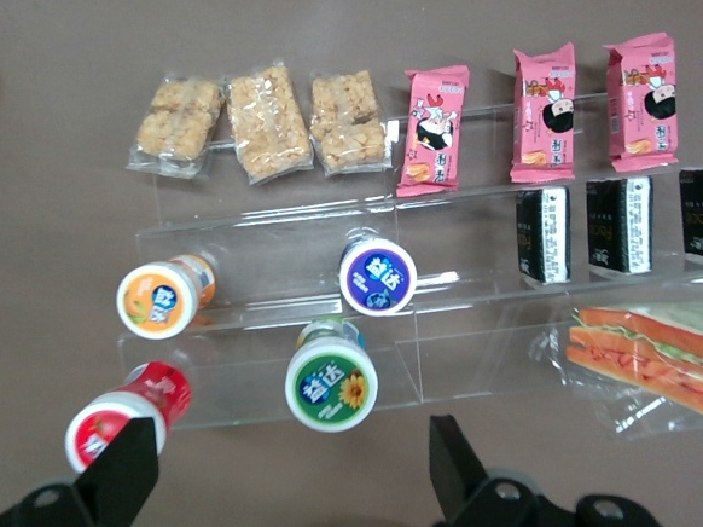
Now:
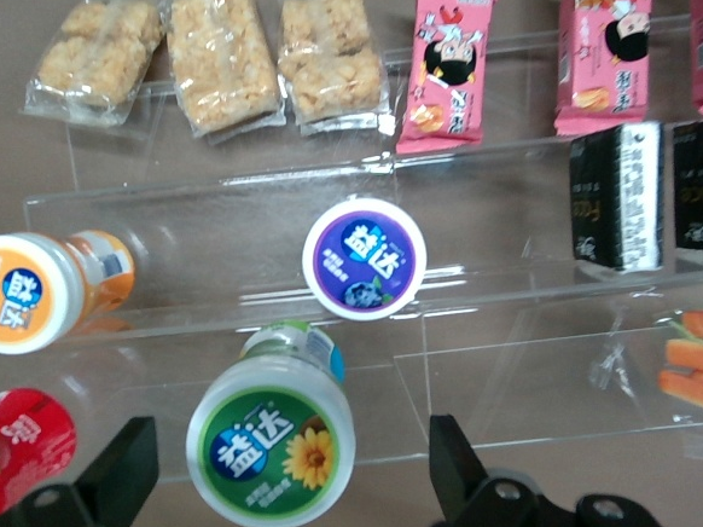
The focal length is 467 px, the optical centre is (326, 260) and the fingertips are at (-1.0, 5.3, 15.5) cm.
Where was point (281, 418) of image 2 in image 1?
[338, 370]
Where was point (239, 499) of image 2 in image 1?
[314, 414]
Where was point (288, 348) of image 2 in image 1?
[334, 333]
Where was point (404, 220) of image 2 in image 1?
[402, 253]
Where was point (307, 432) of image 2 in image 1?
[352, 376]
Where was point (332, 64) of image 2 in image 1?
[350, 132]
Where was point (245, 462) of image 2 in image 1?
[318, 394]
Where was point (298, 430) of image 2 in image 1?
[347, 376]
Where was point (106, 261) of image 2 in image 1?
[201, 277]
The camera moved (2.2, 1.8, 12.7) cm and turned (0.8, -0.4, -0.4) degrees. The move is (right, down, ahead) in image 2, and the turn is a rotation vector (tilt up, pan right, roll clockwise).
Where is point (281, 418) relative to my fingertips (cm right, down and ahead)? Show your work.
Same point in image 1: (338, 370)
Lens distortion: small
Without the rotation = (338, 370) rotated by (-0.8, 0.4, 0.4) degrees = (341, 377)
Shift in x = 341 - 281 = 60 px
Pixels from centre = 341 - 326 = 15 px
Depth = (focal length * move right - pixels from centre * move ahead) / shift = (467 * 2.2 - 15 * 12.7) / 60 = (1027.4 - 190.5) / 60 = 836.9 / 60 = 13.9 cm
Right of the camera = (x - centre x) * depth / focal length = (281 - 326) * 13.9 / 467 = -1.3 cm
Down from the camera = (y - centre y) * depth / focal length = (418 - 260) * 13.9 / 467 = 4.7 cm
From the fingertips = (right, down, depth) - fingertips = (-1.3, 4.7, 13.9) - (-1.0, 5.3, 15.5) = (-0.3, -0.6, -1.6) cm
Between the fingers? yes
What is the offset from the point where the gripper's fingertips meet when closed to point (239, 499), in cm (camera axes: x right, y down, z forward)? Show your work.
Same point in image 1: (314, 414)
Lens distortion: small
Without the rotation = (314, 414) rotated by (-0.8, 0.4, 0.4) degrees = (316, 421)
Shift in y = 421 - 499 = -78 px
Pixels from centre = 421 - 260 = 161 px
Depth = (focal length * move down - pixels from centre * move ahead) / shift = (467 * 1.8 - 161 * 12.7) / (-78) = (840.6 - 2044.7) / (-78) = -1204.1 / (-78) = 15.4 cm
Right of the camera = (x - centre x) * depth / focal length = (239 - 326) * 15.4 / 467 = -2.9 cm
Down from the camera = (y - centre y) * depth / focal length = (499 - 260) * 15.4 / 467 = 7.9 cm
From the fingertips = (right, down, depth) - fingertips = (-2.9, 7.9, 15.4) - (-1.0, 5.3, 15.5) = (-1.9, 2.6, -0.1) cm
Between the fingers? no
